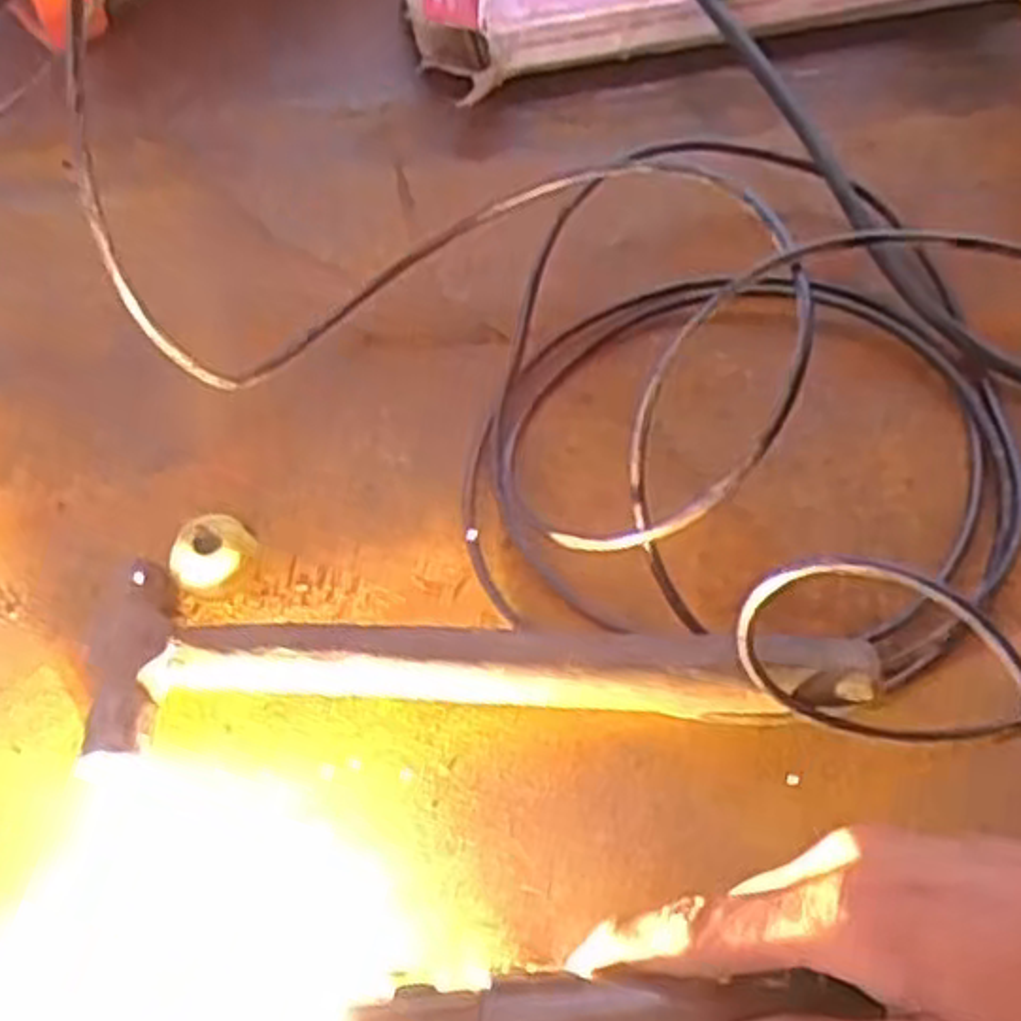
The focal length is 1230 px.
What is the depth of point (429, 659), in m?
0.442
